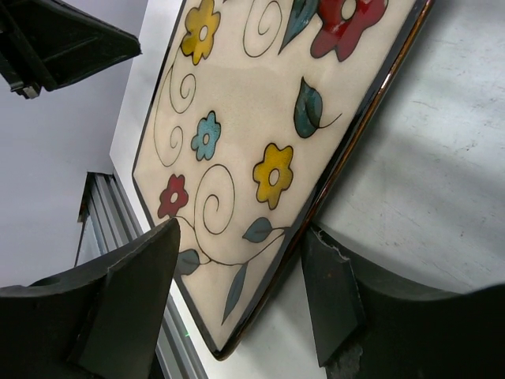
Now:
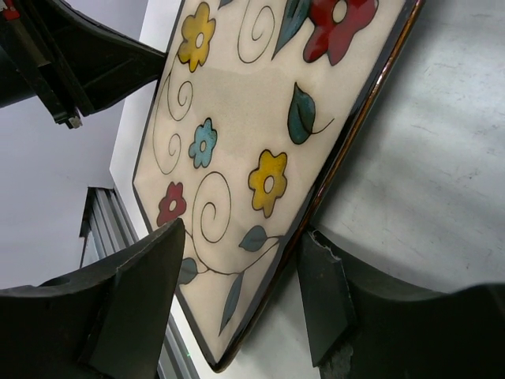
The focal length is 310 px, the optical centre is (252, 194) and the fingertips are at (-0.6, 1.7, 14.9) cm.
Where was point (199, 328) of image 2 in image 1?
[200, 317]
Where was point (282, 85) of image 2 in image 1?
[289, 80]
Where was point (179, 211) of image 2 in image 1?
[181, 203]
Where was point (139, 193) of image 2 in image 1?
[139, 184]
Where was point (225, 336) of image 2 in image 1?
[228, 325]
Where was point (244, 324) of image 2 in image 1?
[247, 313]
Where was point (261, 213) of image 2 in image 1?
[265, 205]
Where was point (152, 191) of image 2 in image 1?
[153, 183]
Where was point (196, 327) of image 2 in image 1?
[198, 315]
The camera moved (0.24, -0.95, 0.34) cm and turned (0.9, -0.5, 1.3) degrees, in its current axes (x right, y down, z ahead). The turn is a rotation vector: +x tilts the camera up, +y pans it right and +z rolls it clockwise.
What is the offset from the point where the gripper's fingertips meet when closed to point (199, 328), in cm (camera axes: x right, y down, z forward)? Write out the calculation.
Match in image 1: (200, 317)
Lens distortion: small
Corrected for the turn = (200, 317) rotated by (-0.9, 0.5, -1.3) degrees = (205, 324)
Disparity in x = 205 − 199 = 6 px, too small to triangulate
Estimated depth ≈ 19.4 cm
Right of the camera = (x − centre x) × depth ÷ focal length = (199 − 252) × 19.4 ÷ 310 = -3.3 cm
Down from the camera = (y − centre y) × depth ÷ focal length = (328 − 194) × 19.4 ÷ 310 = 8.4 cm
From the fingertips = (right, down, depth) − fingertips = (-3.3, 8.4, 19.4) − (-0.6, 1.7, 14.9) = (-2.7, 6.7, 4.5) cm
Would closing now pinch that exact spot? no
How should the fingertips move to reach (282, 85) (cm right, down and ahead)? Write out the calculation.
Match in image 1: (289, 80)
Lens distortion: small
Corrected for the turn = (289, 80) rotated by (-0.9, 0.5, -1.3) degrees = (289, 85)
Disparity in x = 289 − 282 = 7 px, too small to triangulate
Estimated depth ≈ 15.3 cm
Right of the camera = (x − centre x) × depth ÷ focal length = (282 − 252) × 15.3 ÷ 310 = 1.5 cm
Down from the camera = (y − centre y) × depth ÷ focal length = (85 − 194) × 15.3 ÷ 310 = -5.4 cm
From the fingertips = (right, down, depth) − fingertips = (1.5, -5.4, 15.3) − (-0.6, 1.7, 14.9) = (2.1, -7.1, 0.4) cm
Would closing now pinch that exact spot? no
